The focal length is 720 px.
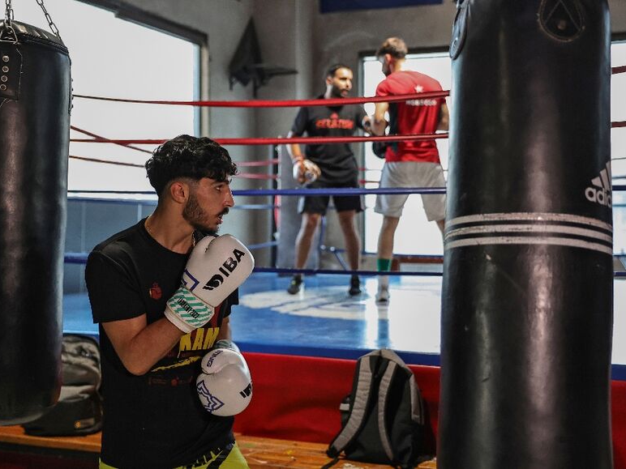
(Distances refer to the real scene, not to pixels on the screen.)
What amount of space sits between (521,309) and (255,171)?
671cm

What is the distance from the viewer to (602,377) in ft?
3.75

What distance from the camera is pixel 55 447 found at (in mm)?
2473

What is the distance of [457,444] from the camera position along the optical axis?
3.75 feet

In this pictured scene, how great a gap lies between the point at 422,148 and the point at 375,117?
11.9 inches

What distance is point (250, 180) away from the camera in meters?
7.44

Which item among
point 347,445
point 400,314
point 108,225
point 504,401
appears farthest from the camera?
point 108,225

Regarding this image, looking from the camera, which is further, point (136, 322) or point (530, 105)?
point (136, 322)

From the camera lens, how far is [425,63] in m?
7.42

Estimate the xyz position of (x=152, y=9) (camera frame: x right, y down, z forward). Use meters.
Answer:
(-1.36, -1.92, 6.13)

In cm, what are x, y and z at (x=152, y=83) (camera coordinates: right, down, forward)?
(-142, -134, 638)

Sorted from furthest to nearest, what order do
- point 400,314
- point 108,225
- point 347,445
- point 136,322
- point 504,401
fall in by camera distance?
point 108,225 → point 400,314 → point 347,445 → point 136,322 → point 504,401

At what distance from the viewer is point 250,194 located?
2667mm

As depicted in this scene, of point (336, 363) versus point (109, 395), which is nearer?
point (109, 395)

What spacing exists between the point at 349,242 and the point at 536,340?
120 inches

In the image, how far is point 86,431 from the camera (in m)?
2.52

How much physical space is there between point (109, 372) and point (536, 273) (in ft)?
2.97

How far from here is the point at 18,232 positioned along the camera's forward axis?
1.81 m

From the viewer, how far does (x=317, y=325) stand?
9.83 feet

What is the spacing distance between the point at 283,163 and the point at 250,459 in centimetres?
342

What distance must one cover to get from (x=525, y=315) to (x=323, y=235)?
5.97m

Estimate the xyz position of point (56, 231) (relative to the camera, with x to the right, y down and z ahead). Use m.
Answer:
(-0.68, -0.01, 1.90)
